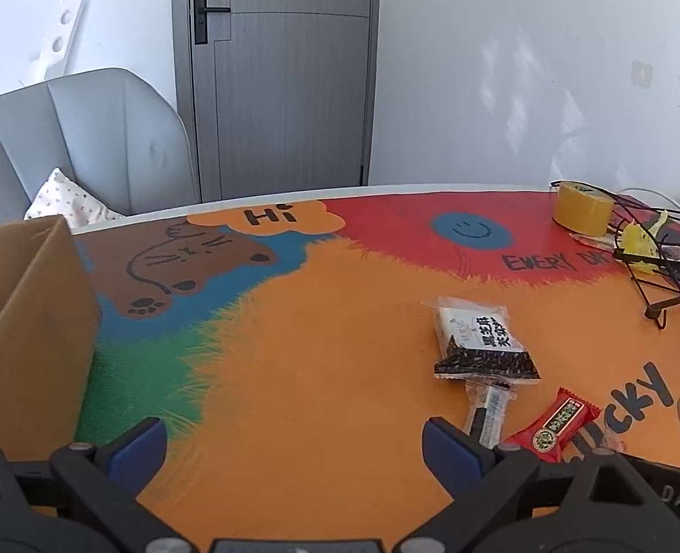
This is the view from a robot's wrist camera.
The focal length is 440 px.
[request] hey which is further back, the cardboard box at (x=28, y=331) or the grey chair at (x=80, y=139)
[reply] The grey chair.
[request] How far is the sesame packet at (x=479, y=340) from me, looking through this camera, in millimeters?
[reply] Approx. 252 mm.
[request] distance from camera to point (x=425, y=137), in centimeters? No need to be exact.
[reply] Approx. 156 cm.
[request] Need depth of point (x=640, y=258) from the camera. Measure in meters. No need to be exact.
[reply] Approx. 0.43 m.
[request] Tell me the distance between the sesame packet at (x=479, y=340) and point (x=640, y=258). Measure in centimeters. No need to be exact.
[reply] Approx. 34 cm.
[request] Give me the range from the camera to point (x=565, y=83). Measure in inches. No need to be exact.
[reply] Approx. 35 in.
